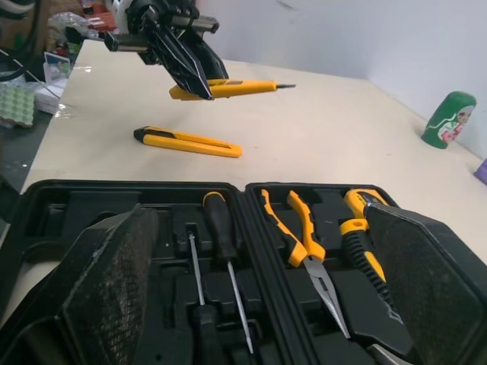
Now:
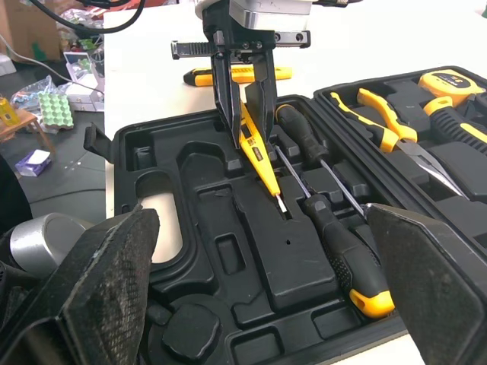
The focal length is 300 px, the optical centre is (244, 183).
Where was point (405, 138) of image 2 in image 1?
[314, 255]
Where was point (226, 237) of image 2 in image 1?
hidden
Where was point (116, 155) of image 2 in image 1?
[19, 213]
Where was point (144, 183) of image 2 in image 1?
[38, 252]
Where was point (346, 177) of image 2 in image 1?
[244, 288]
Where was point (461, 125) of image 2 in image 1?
[365, 253]
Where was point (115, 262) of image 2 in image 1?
on the gripper
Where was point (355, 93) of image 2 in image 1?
[286, 194]
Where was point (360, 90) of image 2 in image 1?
[290, 192]
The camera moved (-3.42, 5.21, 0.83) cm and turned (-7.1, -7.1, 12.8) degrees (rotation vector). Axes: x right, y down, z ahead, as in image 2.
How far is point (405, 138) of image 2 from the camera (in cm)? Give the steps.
Match in image 1: (314, 255)
Lens distortion: small
With the camera's turn undone = (314, 255) rotated by (7.1, 7.1, -12.8) degrees = (363, 197)
Shift in y = 197 - 138 = 59 px
Pixels from centre = 197 - 183 = 14 px
Depth = (focal length × move down - pixels from centre × move ahead) / shift = (300 × 5.21 - 14 × 0.83) / 59 = (1563 - 11.62) / 59 = 1551.38 / 59 = 26.3 cm
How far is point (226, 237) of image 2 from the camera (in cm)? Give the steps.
Match in image 1: hidden, so can't triangulate
Estimated depth ≈ 20.8 cm
